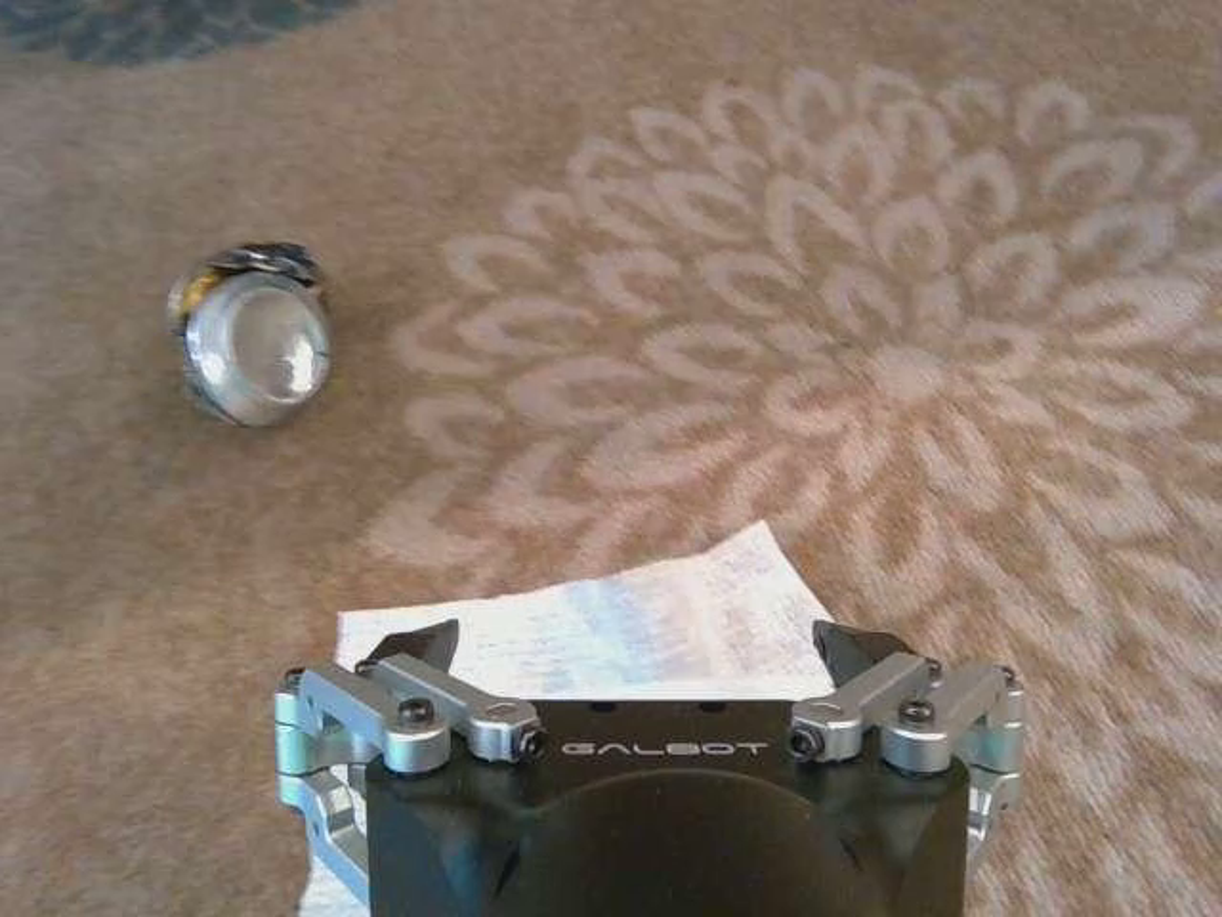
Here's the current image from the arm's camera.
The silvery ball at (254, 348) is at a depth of 30.4 cm.
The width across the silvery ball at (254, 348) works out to 5.9 cm.
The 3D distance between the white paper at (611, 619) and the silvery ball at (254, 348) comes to 18.1 cm.
